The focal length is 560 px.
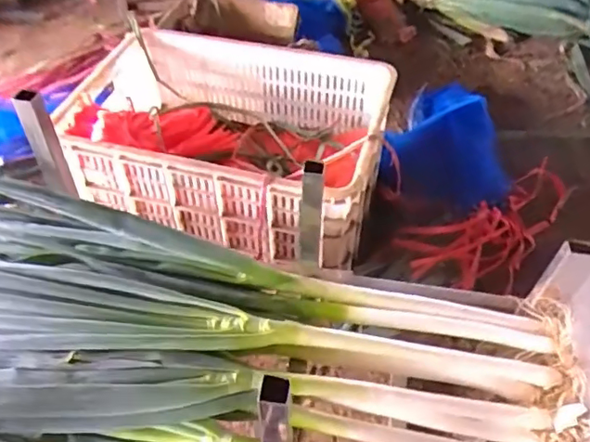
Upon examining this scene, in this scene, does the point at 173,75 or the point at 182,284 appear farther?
the point at 173,75

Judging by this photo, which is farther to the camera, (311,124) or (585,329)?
(311,124)

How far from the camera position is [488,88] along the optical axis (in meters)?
1.60

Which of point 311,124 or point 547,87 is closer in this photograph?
point 311,124

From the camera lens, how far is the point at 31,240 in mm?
773

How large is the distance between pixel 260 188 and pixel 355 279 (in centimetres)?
19.7

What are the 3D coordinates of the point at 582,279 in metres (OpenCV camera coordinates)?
(0.361, 0.073, 0.699)

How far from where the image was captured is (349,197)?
81.4 centimetres

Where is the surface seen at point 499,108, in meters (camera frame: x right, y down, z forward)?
(0.565, -0.311, 1.538)

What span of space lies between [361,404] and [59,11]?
5.690 ft

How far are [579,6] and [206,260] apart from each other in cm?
139.3

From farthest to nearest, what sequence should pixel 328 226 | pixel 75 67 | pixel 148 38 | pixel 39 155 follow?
pixel 75 67 → pixel 148 38 → pixel 328 226 → pixel 39 155

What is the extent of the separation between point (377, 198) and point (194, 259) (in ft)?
1.85

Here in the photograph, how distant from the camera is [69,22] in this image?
1.78 metres

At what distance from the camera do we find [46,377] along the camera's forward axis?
63.7cm

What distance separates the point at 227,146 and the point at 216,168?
0.796ft

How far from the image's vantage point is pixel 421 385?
0.71 meters

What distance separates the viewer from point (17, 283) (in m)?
0.69

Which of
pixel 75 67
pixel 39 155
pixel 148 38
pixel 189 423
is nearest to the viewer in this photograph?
pixel 189 423

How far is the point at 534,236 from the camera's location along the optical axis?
47.96 inches

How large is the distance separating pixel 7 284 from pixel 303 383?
38.4 centimetres

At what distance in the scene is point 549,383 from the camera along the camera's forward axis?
0.69 m

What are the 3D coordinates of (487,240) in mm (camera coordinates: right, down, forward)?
(388, 38, 1121)
